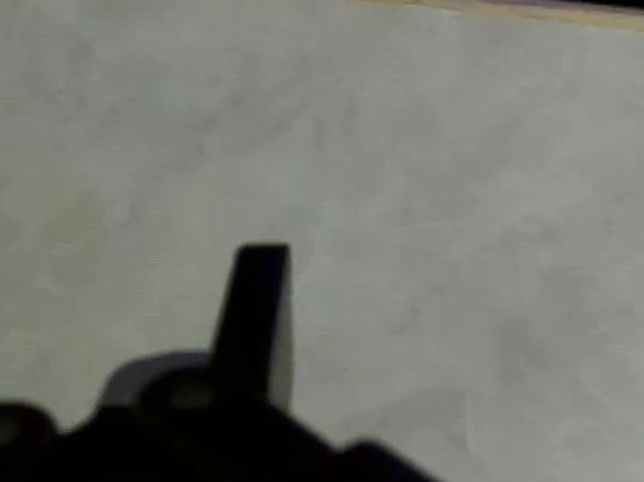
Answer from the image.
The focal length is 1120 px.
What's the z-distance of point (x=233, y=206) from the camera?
59.7 cm
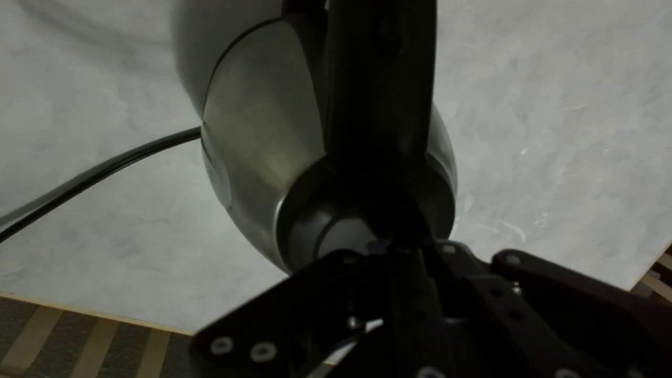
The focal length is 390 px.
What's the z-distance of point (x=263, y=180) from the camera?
17.2 cm
